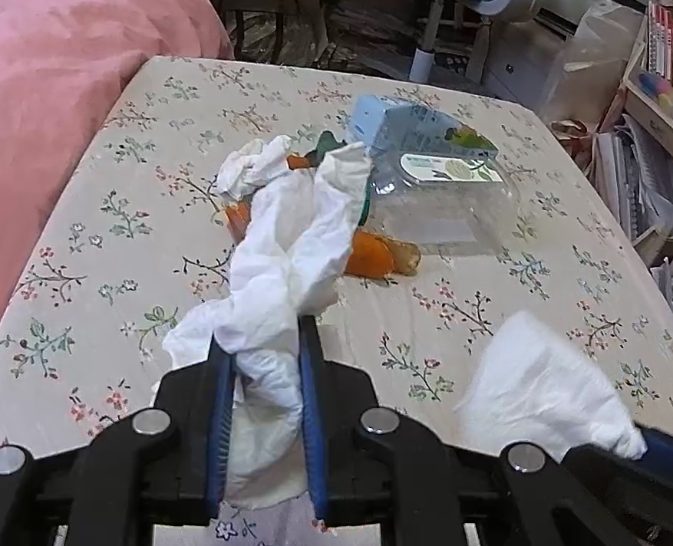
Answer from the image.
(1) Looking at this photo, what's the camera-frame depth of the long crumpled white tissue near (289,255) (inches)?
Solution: 4.4
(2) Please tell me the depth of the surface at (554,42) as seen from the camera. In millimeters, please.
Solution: 951
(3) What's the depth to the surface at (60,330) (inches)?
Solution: 8.7
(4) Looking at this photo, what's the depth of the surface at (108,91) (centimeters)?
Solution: 37.9
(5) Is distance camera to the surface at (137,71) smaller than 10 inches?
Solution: no
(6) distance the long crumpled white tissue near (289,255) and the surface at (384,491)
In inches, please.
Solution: 2.4
